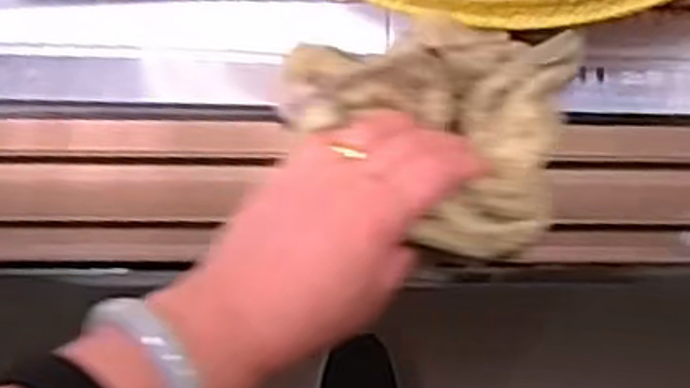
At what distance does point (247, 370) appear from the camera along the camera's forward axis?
41.4 centimetres

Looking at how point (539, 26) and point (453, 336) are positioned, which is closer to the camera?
point (539, 26)

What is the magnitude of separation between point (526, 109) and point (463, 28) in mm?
48

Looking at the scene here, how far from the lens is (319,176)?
0.461m

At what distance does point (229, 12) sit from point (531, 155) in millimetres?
176

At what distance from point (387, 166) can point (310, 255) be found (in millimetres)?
53

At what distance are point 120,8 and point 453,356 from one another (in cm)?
79.9

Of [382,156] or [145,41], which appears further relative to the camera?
[145,41]

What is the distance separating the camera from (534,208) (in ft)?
1.577

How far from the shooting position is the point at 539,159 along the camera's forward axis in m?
0.483

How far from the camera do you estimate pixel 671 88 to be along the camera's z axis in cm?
53.3

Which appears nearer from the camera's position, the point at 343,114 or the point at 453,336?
the point at 343,114

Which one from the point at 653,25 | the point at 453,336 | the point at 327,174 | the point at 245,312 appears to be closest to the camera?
the point at 245,312

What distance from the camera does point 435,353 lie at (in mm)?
1258

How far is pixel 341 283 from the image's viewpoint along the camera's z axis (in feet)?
1.418

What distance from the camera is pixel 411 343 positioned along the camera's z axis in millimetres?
1254

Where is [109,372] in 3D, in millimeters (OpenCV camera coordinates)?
(-83, 63, 390)

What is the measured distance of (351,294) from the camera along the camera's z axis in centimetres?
43.7

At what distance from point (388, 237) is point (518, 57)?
0.116 metres

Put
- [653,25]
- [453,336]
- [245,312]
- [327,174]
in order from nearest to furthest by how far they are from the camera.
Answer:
[245,312] < [327,174] < [653,25] < [453,336]

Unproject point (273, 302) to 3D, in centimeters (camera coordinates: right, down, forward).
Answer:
(-2.8, 4.2, 42.1)

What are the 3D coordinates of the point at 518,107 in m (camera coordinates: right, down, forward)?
(0.081, -0.040, 0.497)

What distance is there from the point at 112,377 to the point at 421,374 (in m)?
0.894
